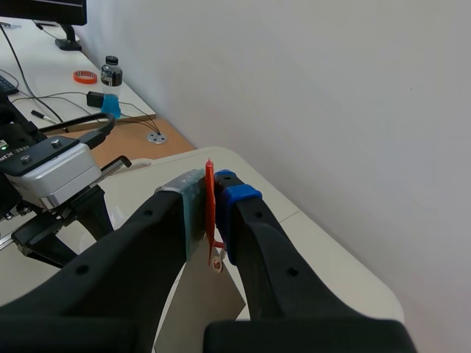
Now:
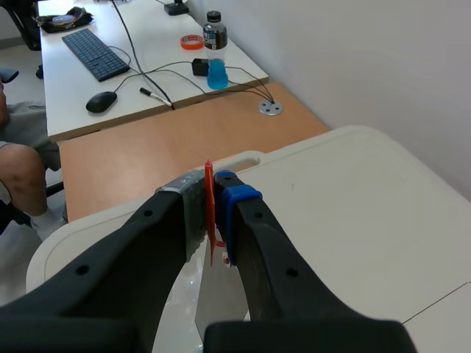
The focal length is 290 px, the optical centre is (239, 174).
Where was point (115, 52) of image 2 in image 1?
[1, 74]
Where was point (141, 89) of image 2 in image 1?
[33, 111]
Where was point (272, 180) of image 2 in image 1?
[159, 176]
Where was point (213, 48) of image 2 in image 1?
[110, 84]
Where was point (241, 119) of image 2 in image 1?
[131, 144]
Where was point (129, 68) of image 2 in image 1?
[18, 91]
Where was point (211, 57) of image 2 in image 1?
[107, 92]
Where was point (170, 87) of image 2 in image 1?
[63, 112]
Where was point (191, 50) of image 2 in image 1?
[85, 84]
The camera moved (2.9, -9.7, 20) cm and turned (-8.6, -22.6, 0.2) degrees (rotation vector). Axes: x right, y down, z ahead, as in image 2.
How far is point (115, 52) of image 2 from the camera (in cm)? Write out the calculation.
In image 1: (1, 74)
Lens distortion: too large to triangulate
Estimated depth ≈ 108.1 cm
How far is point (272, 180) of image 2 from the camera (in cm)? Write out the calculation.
In image 1: (159, 176)
Lens distortion: small
Without the rotation = (159, 176) rotated by (8.6, 22.6, -0.2) degrees = (275, 132)
Disparity in y = 132 − 180 = -48 px
Pixels from centre = 132 − 174 = -42 px
Depth = (focal length × move down − pixels from centre × move ahead) / disparity = (290 × (-9.7) − (-42) × 20) / (-48) = (-2813 − (-840)) / (-48) = -1973 / (-48) = 41.1 cm
